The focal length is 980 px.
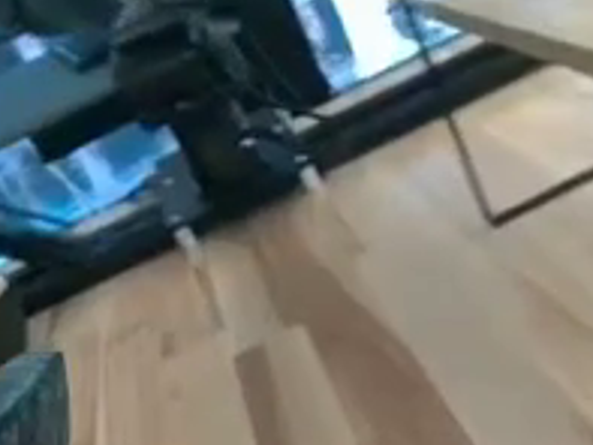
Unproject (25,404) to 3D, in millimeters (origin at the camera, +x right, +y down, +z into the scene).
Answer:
(-25, 17, 89)

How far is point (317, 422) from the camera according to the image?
47.2 cm

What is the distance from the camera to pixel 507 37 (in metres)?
0.398

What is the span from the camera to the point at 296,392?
50.5 centimetres

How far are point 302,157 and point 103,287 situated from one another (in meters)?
0.187

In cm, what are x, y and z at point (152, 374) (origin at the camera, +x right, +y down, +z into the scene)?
(-8.8, 9.2, 59.0)

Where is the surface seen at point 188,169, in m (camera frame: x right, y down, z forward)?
(-0.093, -0.045, 0.830)

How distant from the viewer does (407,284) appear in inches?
22.03

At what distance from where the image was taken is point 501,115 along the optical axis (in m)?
0.736

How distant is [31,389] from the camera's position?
0.093 m

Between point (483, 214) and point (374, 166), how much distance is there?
164 millimetres

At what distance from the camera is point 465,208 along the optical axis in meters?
0.617

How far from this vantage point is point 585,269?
494mm

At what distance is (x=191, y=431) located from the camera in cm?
51.4
